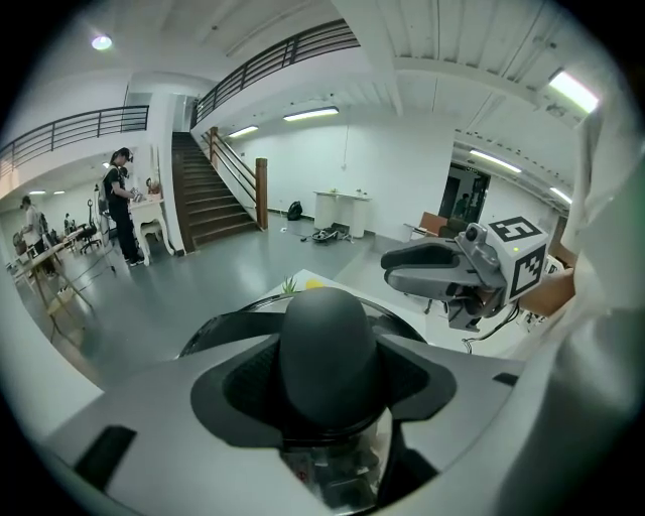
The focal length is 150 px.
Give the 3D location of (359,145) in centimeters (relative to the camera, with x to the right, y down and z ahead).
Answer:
(65.9, -219.1, 247.8)

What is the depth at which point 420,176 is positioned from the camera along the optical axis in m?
2.195

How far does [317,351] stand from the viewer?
0.296 feet

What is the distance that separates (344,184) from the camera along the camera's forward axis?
9.594ft

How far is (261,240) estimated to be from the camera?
2276 mm

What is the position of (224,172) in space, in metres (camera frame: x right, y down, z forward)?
(-3.091, -2.684, 3.811)

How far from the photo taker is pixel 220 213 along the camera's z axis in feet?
7.756

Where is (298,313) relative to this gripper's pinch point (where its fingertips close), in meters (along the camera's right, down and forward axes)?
(-0.027, -0.013, -0.001)

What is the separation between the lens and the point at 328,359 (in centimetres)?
8.6

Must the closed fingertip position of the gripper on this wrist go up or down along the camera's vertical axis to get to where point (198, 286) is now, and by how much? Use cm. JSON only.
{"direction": "down", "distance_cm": 20.7}

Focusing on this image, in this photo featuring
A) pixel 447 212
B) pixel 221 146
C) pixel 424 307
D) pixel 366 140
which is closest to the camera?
pixel 424 307

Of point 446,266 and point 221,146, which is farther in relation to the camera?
point 221,146

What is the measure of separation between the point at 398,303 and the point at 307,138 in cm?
369.6

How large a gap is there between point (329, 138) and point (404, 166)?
64.73 inches

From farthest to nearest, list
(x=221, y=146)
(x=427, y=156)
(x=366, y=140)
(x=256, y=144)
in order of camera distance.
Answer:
(x=256, y=144) > (x=221, y=146) > (x=366, y=140) > (x=427, y=156)

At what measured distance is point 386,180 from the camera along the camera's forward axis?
2.506 m

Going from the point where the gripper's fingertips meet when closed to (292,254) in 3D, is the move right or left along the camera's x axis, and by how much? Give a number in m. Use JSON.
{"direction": "left", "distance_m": 0.431}

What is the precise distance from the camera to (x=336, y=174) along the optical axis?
2.921m

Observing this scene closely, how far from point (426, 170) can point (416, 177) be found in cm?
21.8

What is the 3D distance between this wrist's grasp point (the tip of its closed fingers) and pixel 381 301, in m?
0.565

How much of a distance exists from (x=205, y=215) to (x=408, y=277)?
301.8cm

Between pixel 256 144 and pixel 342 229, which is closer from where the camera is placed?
pixel 342 229

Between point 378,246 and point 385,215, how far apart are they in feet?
2.064

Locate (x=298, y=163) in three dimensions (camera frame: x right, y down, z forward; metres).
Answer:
(-0.612, -2.273, 3.220)

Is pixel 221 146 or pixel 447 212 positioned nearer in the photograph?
pixel 221 146

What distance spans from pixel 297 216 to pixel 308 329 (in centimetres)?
364.6

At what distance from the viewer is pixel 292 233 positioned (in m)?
2.667
